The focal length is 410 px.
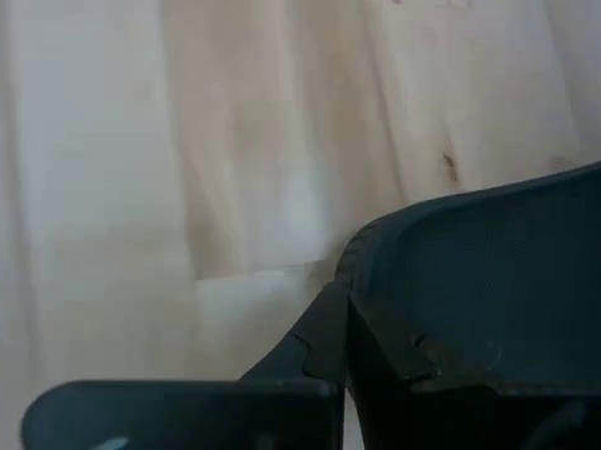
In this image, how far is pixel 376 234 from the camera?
0.13 m

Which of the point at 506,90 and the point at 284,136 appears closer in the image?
the point at 284,136

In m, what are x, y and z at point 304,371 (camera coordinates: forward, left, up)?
(0.060, -0.001, -0.022)

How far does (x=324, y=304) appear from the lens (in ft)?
0.29

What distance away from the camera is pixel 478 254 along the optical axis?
0.508ft

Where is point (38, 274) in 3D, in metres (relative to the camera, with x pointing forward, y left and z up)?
(0.114, 0.073, -0.014)

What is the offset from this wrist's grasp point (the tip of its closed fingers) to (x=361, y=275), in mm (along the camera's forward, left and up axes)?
(5, -5, 5)

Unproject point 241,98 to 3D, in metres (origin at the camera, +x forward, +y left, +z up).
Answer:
(0.140, 0.020, 0.044)

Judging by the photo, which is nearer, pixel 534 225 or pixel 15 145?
pixel 15 145

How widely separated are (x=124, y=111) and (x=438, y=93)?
0.12 metres

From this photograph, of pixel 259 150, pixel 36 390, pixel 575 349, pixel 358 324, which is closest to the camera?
pixel 358 324

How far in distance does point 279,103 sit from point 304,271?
0.06 meters

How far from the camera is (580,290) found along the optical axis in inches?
6.57

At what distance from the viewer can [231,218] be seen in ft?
0.43

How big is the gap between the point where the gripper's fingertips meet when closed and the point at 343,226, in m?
0.04

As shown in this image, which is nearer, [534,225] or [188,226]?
[188,226]

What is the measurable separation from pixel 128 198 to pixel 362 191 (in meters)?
0.08

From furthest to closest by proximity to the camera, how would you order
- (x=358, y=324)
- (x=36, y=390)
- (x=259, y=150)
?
1. (x=259, y=150)
2. (x=36, y=390)
3. (x=358, y=324)

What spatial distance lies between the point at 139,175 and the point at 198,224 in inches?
0.92

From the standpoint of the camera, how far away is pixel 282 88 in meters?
0.14

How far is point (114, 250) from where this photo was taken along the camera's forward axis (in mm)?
120

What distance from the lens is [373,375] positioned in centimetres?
7.5

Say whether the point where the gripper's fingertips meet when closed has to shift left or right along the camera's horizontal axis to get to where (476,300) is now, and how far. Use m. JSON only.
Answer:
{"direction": "right", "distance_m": 0.054}

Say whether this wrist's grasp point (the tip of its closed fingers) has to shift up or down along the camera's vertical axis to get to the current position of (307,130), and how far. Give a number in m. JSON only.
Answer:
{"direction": "up", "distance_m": 0.053}

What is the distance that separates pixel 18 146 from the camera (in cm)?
11.8

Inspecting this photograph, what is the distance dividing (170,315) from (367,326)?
0.221 ft

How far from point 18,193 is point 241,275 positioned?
0.223 feet
